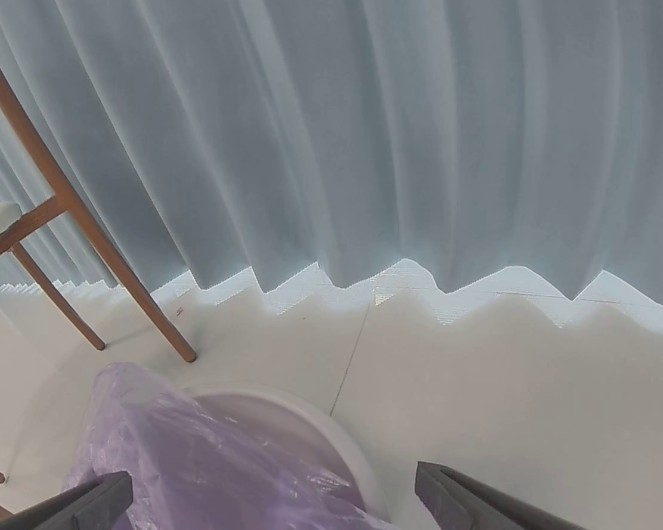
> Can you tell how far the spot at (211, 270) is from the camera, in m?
Approximately 0.732 metres.
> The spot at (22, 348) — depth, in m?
Approximately 0.761 metres.
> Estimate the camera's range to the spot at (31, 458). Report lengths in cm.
Approximately 37.9 centimetres.
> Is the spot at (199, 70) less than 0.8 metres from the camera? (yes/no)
Yes.
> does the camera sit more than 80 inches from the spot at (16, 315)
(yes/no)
No.
